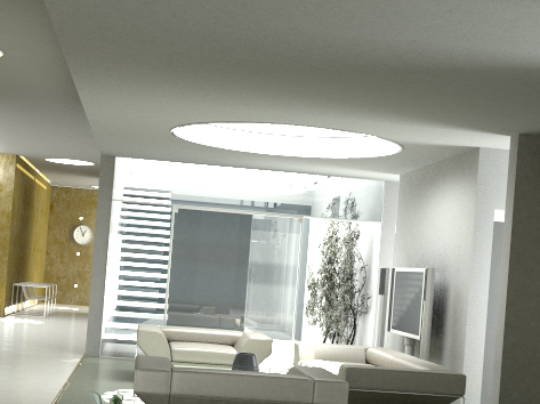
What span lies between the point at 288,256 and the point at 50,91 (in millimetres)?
3837

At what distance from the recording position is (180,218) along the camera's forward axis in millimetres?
13664

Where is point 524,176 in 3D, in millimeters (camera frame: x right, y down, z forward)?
(2275, -226, 9100)

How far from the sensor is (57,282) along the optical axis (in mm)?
28214

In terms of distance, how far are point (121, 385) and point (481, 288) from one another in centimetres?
382

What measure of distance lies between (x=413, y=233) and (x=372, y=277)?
209cm

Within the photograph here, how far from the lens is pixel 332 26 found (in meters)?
5.82

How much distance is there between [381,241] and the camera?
46.0ft

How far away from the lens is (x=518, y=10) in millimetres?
5212

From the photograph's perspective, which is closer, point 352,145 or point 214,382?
point 214,382

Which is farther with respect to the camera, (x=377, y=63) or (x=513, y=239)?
(x=513, y=239)

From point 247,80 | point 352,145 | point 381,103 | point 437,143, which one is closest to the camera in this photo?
point 247,80

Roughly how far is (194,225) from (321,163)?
2088 millimetres

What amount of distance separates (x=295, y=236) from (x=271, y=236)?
0.33 meters

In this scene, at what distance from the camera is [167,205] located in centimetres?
1369

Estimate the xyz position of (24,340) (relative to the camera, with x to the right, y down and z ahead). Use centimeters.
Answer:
(-369, 208, 1507)

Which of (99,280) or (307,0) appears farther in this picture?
(99,280)

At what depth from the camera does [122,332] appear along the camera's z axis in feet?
44.3

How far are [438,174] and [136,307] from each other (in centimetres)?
458

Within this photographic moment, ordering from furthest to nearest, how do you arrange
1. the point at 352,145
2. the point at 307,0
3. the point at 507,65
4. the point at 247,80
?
the point at 352,145 > the point at 247,80 > the point at 507,65 > the point at 307,0

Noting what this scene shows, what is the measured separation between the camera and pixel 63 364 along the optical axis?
12.1 meters

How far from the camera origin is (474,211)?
1012 centimetres

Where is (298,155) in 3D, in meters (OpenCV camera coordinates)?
(0.34, -0.54, 12.02)
